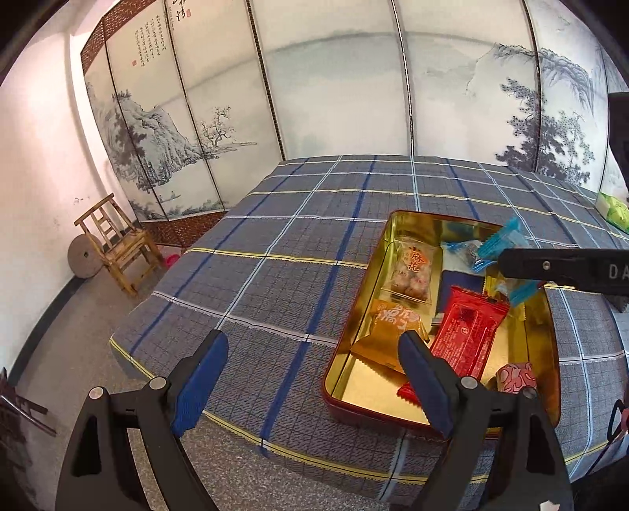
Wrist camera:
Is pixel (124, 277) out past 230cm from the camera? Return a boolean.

false

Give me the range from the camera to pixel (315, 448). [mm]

144mm

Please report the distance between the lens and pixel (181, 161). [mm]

1107mm

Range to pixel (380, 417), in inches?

4.5in

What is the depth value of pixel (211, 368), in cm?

8.7cm

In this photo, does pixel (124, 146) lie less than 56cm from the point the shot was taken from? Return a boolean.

false

